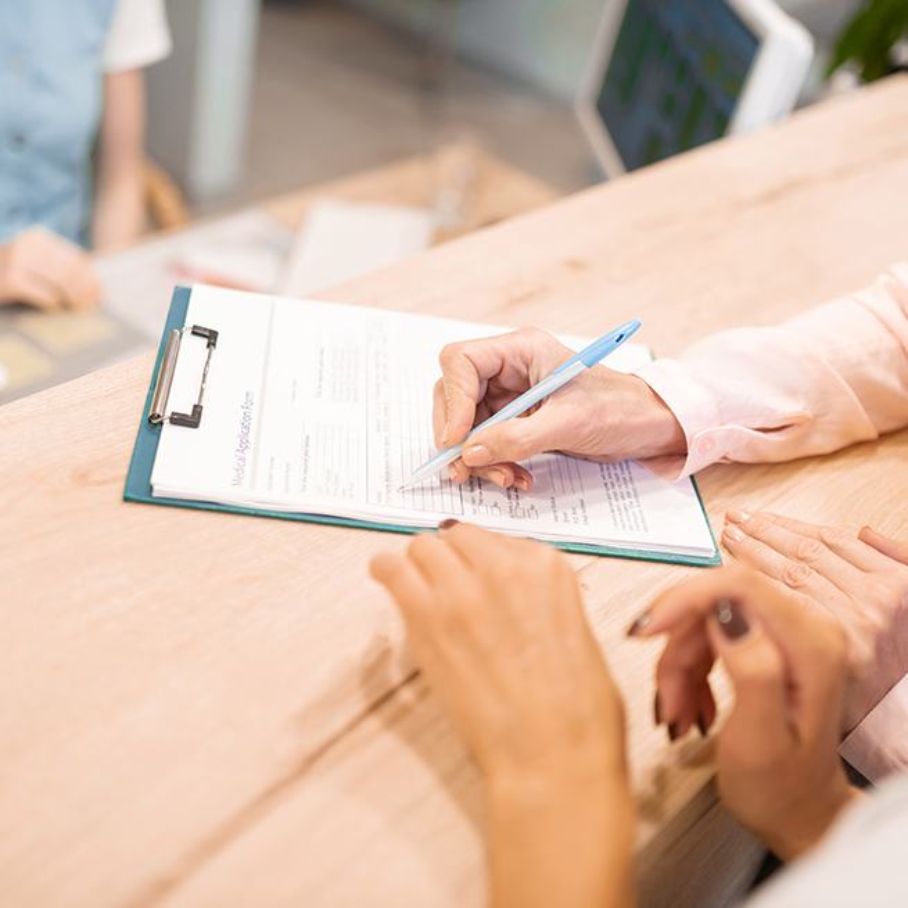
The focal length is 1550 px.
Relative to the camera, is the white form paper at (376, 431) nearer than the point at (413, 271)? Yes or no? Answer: yes
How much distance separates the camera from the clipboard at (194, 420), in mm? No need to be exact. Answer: 744 millimeters
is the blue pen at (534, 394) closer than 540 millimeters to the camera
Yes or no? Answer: no
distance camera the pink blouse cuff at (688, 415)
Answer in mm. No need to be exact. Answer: 797 millimeters
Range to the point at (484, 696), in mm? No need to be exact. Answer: 625 millimeters
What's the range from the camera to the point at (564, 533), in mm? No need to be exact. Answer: 737 millimeters
